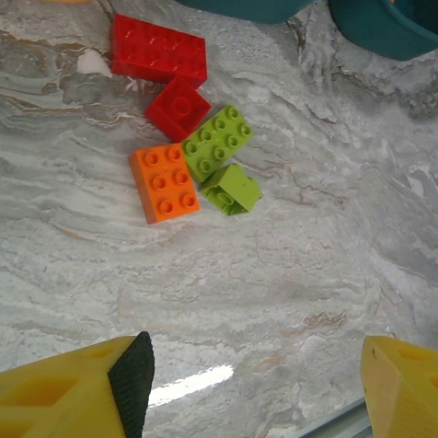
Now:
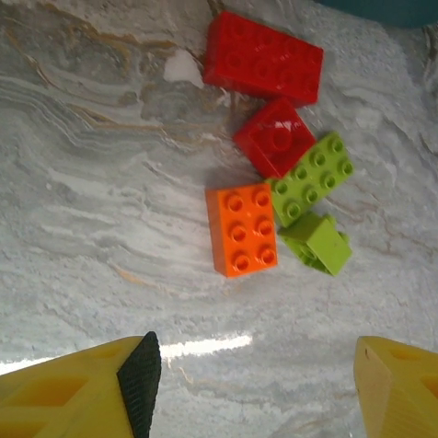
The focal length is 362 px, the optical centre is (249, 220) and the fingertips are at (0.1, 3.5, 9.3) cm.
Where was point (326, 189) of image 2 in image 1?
[231, 148]
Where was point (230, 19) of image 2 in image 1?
[122, 19]
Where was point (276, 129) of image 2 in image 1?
[177, 99]
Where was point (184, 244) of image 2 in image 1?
[117, 203]
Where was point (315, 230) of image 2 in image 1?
[224, 173]
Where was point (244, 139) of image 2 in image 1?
[153, 112]
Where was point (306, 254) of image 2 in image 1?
[226, 202]
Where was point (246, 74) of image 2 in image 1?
[143, 59]
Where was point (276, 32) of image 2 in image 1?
[162, 27]
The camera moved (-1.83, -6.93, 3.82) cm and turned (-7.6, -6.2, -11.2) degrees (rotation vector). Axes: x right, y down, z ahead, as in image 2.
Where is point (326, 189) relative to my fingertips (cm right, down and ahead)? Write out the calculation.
In image 1: (231, 148)
Lens distortion: small
With the camera's turn undone = (231, 148) rotated by (7.6, 6.2, 11.2) degrees = (290, 98)
Shift in y = 98 - 189 = -91 px
Pixels from centre = 98 - 220 = -122 px
Depth = (focal length * move down - pixels from centre * move ahead) / shift = (362 * (-6.93) - (-122) * 3.82) / (-91) = (-2508.66 - (-466.04)) / (-91) = -2042.62 / (-91) = 22.4 cm
Right of the camera = (x - centre x) * depth / focal length = (326 - 249) * 22.4 / 362 = 4.8 cm
Down from the camera = (y - centre y) * depth / focal length = (189 - 220) * 22.4 / 362 = -1.9 cm
Offset = (right, down, depth) - fingertips = (4.8, -1.9, 22.4) - (0.1, 3.5, 9.3) = (4.7, -5.4, 13.1) cm
If I closed now, would that point be between the fingertips? no
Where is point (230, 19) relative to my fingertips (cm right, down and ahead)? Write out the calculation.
In image 1: (122, 19)
Lens distortion: small
With the camera's turn undone = (122, 19) rotated by (7.6, 6.2, 11.2) degrees = (203, -62)
Shift in y = -62 - 19 = -81 px
Pixels from centre = -62 - 220 = -282 px
Depth = (focal length * move down - pixels from centre * move ahead) / shift = (362 * (-6.93) - (-282) * 3.82) / (-81) = (-2508.66 - (-1077.24)) / (-81) = -1431.42 / (-81) = 17.7 cm
Right of the camera = (x - centre x) * depth / focal length = (230 - 249) * 17.7 / 362 = -0.9 cm
Down from the camera = (y - centre y) * depth / focal length = (19 - 220) * 17.7 / 362 = -9.8 cm
Offset = (right, down, depth) - fingertips = (-0.9, -9.8, 17.7) - (0.1, 3.5, 9.3) = (-1.0, -13.3, 8.4) cm
If I closed now, would that point be between the fingertips? no
